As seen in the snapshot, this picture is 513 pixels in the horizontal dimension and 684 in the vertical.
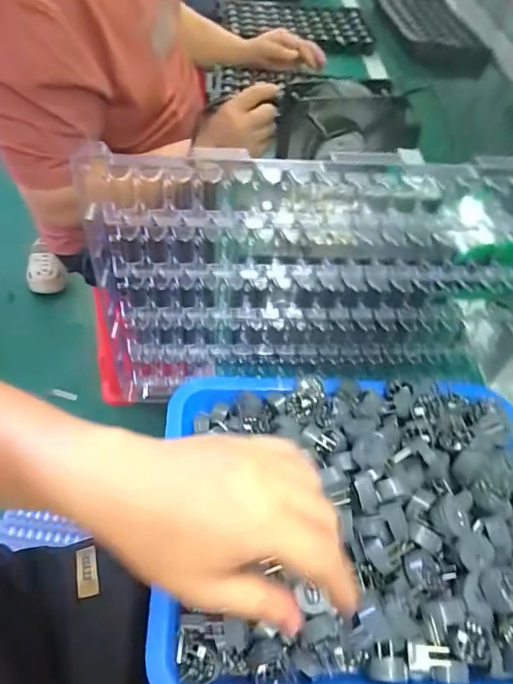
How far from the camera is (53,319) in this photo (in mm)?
1600

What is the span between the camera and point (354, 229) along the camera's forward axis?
1.109 ft

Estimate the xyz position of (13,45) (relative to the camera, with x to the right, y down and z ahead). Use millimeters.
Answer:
(-254, -306, 483)

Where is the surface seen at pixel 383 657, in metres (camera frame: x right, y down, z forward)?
(0.088, 0.218, 0.292)

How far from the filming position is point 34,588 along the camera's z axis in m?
0.398

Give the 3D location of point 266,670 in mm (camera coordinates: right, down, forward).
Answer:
(6, 225, 286)

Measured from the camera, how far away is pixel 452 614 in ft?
0.969

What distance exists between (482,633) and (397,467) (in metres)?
0.125

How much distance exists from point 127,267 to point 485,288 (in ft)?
0.986

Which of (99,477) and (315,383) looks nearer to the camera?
(99,477)

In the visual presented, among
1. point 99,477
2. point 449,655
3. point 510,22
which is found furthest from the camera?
point 510,22

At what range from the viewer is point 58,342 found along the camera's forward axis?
162.2 centimetres

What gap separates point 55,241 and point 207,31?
47.8cm

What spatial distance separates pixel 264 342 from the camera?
1.369ft

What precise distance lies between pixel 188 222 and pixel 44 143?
342 millimetres

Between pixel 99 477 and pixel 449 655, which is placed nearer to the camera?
pixel 99 477

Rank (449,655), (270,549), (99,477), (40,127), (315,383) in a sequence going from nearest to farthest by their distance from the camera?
1. (270,549)
2. (99,477)
3. (449,655)
4. (315,383)
5. (40,127)

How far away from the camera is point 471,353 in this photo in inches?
17.41

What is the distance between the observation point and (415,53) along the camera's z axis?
45.88 inches

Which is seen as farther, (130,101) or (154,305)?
(130,101)

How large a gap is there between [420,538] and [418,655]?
0.078 m

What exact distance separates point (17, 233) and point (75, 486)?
2.078 metres

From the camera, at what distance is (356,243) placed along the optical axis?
0.347 m
